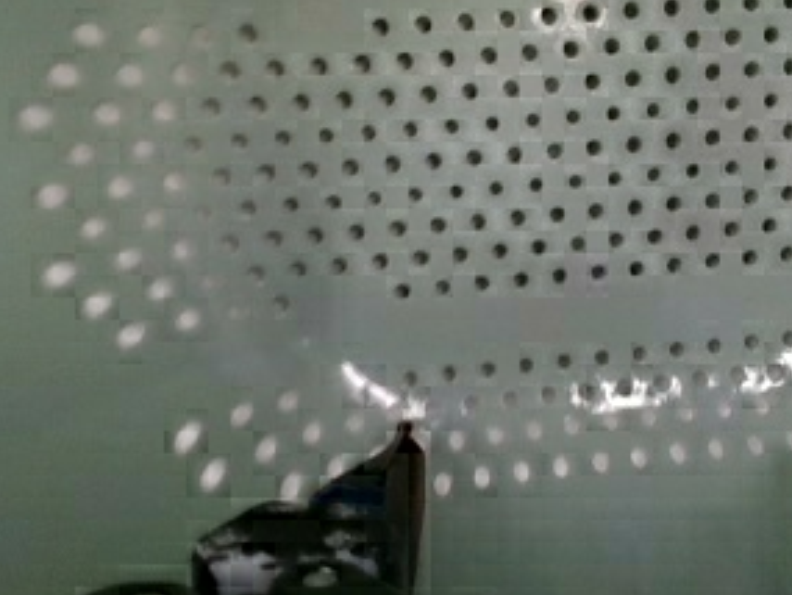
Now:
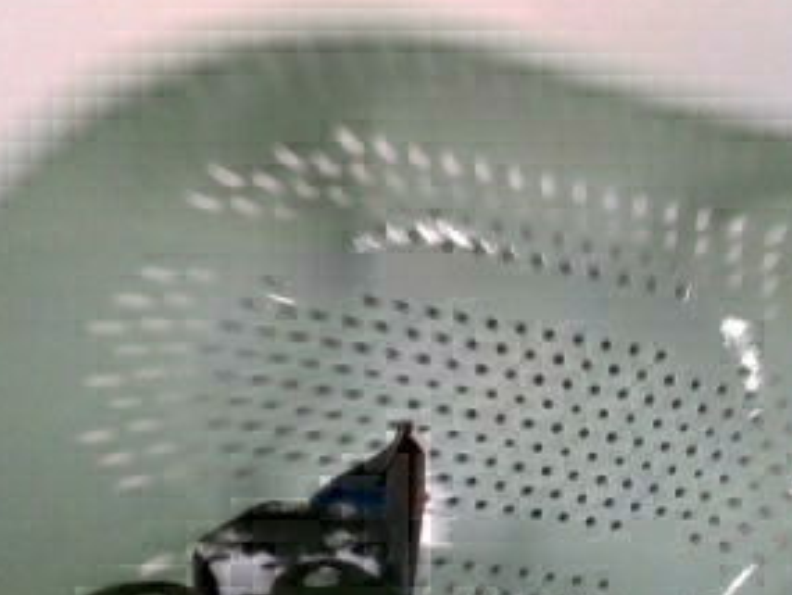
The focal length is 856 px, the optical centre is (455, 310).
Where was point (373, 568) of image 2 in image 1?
on the gripper
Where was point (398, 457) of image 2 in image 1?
on the gripper
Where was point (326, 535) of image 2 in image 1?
on the gripper
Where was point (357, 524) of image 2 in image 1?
on the gripper
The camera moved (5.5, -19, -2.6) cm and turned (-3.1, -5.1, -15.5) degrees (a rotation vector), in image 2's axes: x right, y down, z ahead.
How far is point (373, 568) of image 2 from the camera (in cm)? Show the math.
Match in image 1: it moves with the camera, so can't triangulate
Estimated depth ~ 11.1 cm
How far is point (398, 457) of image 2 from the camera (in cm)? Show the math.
Match in image 1: it moves with the camera, so can't triangulate
Estimated depth ~ 14.4 cm
